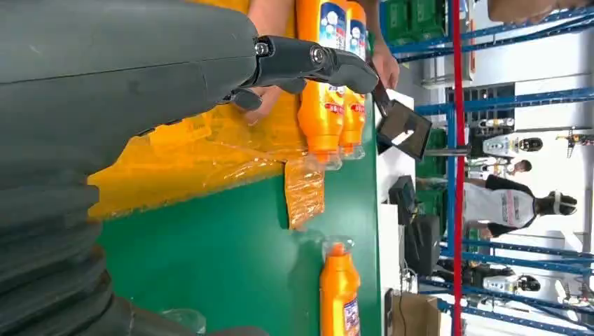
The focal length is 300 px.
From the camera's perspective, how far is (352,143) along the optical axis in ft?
1.893

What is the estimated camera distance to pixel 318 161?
1.688 feet

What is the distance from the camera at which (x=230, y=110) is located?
1.252 feet

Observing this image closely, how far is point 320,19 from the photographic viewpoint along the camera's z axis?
0.461m

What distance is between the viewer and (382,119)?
34.65 inches

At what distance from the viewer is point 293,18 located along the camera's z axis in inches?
19.24

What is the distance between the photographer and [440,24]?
207.6 cm

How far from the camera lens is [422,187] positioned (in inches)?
84.56

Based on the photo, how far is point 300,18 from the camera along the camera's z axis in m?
0.477
